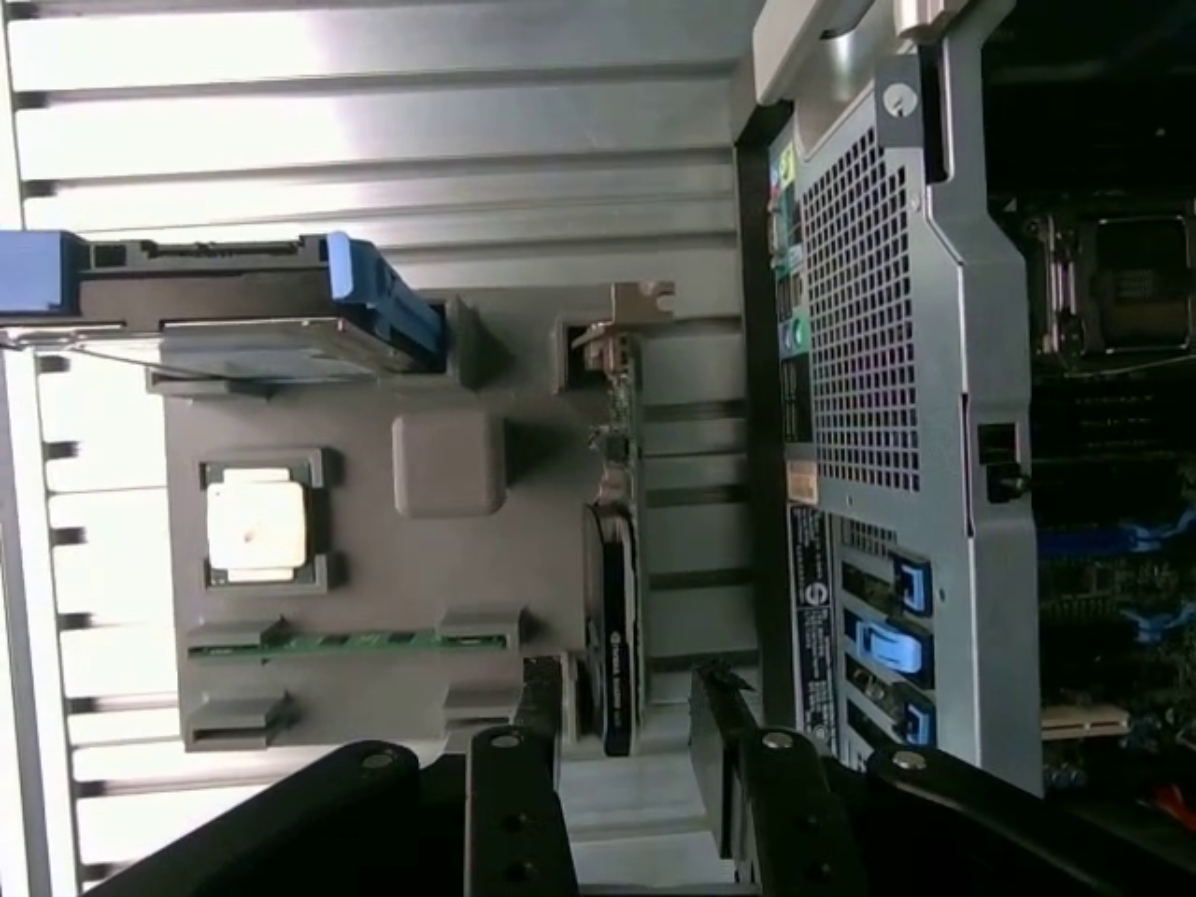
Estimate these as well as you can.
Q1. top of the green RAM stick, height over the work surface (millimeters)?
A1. 33

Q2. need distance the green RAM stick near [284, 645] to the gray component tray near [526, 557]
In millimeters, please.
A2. 111

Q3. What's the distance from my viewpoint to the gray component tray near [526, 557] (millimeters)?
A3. 342

